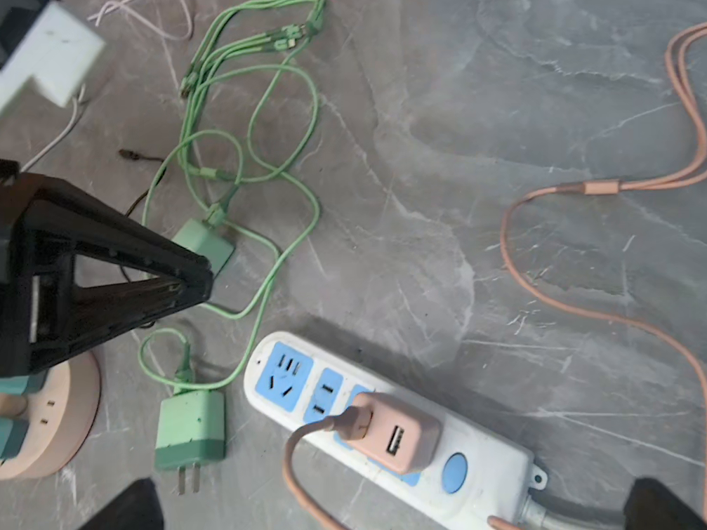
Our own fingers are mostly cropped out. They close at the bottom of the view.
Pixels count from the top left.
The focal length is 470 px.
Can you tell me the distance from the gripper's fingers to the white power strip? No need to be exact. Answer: 0.23 m
